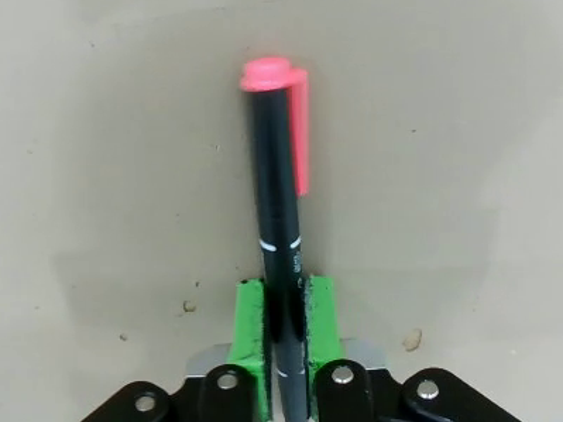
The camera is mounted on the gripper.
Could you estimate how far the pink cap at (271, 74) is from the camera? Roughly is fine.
4 inches
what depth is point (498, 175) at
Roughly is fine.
5 inches
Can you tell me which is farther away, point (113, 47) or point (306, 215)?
point (306, 215)
